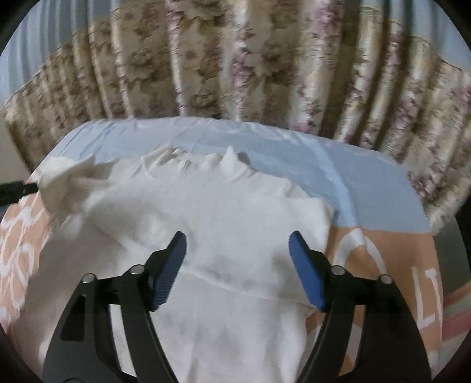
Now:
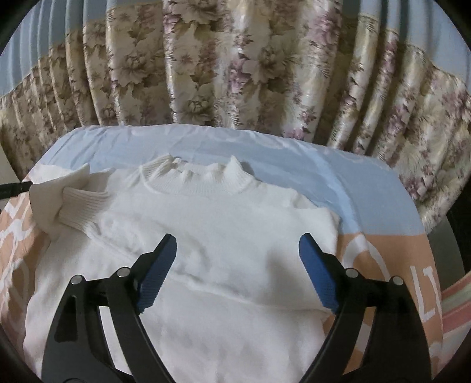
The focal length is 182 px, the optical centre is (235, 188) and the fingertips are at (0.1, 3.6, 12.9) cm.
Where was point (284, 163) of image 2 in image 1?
[284, 154]
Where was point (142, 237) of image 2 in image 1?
[141, 223]
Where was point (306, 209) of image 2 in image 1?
[298, 199]
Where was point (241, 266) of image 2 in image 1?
[233, 253]
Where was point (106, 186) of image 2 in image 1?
[110, 175]
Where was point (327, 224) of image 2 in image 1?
[319, 214]
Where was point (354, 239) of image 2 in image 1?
[350, 232]
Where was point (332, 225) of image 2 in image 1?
[324, 216]
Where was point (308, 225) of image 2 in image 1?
[300, 214]
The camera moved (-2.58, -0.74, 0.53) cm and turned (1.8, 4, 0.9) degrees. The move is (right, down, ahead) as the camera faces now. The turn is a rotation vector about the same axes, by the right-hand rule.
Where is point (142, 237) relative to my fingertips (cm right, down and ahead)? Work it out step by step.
Same point in image 1: (141, 223)
Lens distortion: too large to triangulate
Depth: about 19.9 cm
Right of the camera: about -11.5 cm
Down from the camera: about 6.1 cm
From the fingertips = (right, down, depth) - fingertips = (-11.5, 6.1, 19.9) - (0.1, 3.6, 12.9) = (-11.6, 2.5, 7.0) cm
Is that point where the fingertips would close? no
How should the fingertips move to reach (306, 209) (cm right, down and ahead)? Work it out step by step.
Same point in image 1: (298, 199)
Lens distortion: small
With the camera's turn undone = (298, 199) rotated by (-1.8, -4, -0.9) degrees = (284, 204)
Parallax in x = 284 - 306 = -22 px
Pixels from centre = 284 - 235 = 49 px
Depth = (focal length * move right - pixels from centre * move ahead) / parallax = (182 * (-2.58) - 49 * 0.53) / (-22) = (-469.56 - 25.97) / (-22) = -495.53 / (-22) = 22.5 cm
Right of the camera: about 9.2 cm
Down from the camera: about 2.8 cm
From the fingertips = (right, down, depth) - fingertips = (9.2, 2.8, 22.5) - (0.1, 3.6, 12.9) = (9.1, -0.8, 9.6) cm
Is that point where the fingertips would close? no
